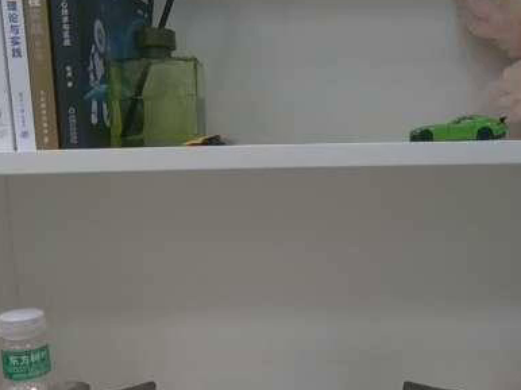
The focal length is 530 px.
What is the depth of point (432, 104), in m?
0.640
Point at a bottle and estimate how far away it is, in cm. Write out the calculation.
Location: (157, 88)
Opposite edges: (109, 88), (201, 84)
Apparent size = √((201 − 109)² + (88 − 84)²) = 92 px
Real size ≈ 9.0 cm
Depth = focal length × real size ÷ apparent size = 530 × 9.0 ÷ 92 = 51.8 cm
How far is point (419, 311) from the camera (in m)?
0.690
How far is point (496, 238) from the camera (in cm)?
67.2
